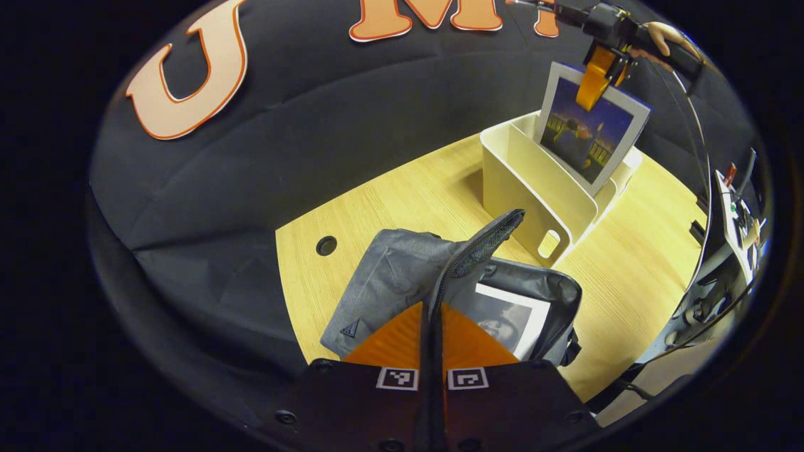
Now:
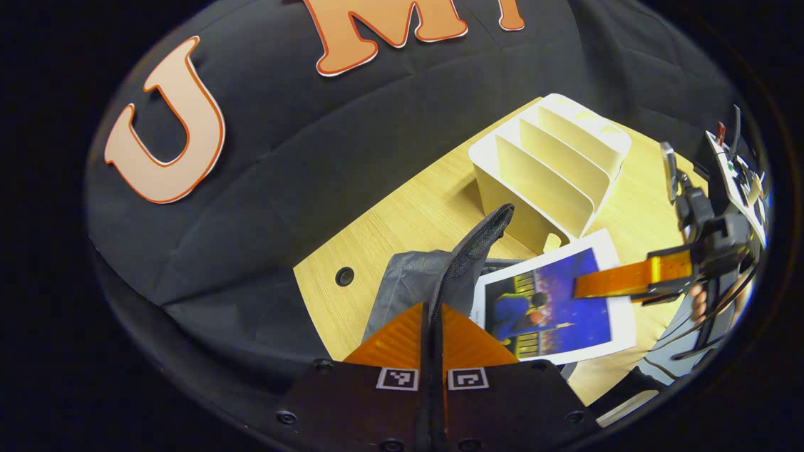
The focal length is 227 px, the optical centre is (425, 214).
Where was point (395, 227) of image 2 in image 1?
[389, 203]
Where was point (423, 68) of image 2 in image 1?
[451, 52]
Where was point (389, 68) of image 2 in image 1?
[418, 46]
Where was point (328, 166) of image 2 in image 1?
[335, 130]
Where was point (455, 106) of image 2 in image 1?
[473, 95]
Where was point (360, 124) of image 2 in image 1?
[377, 93]
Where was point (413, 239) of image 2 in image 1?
[404, 218]
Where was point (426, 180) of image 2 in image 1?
[429, 163]
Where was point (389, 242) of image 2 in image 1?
[380, 217]
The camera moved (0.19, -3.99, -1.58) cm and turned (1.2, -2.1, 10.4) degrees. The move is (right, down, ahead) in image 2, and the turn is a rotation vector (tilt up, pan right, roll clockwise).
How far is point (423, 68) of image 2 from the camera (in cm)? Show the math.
Same point in image 1: (451, 52)
Lens distortion: too large to triangulate
Estimated depth: about 40.3 cm
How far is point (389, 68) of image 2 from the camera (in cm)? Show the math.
Same point in image 1: (418, 46)
Lens distortion: too large to triangulate
Estimated depth: about 36.5 cm
